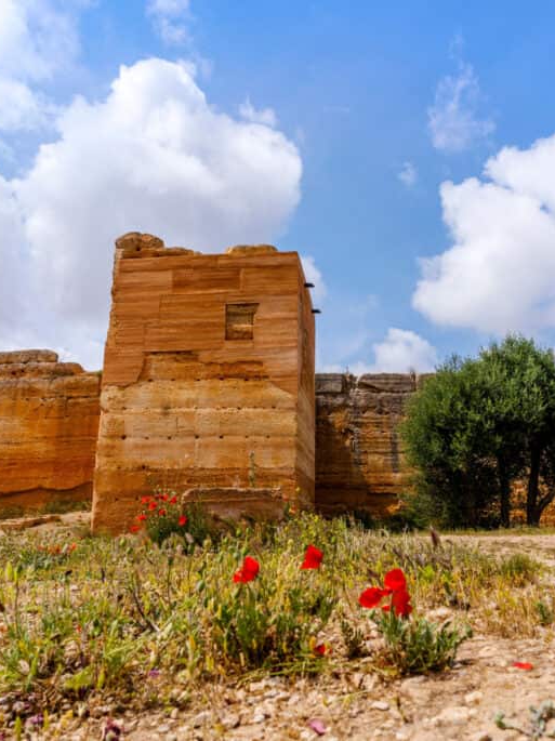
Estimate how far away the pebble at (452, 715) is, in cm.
236.1
